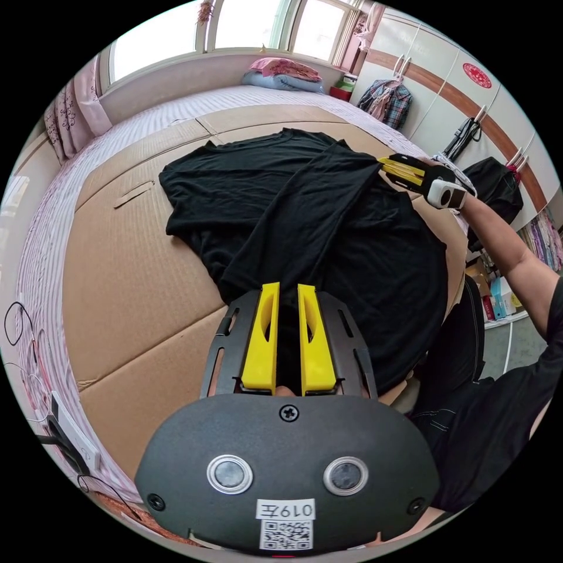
Camera distance of point [230, 248]? Round it. -> 30 cm
Camera distance of point [283, 140]? Round it. -> 48 cm
Camera distance of point [210, 335]? Round it. -> 25 cm
Camera distance of point [234, 182]? Round it. -> 36 cm
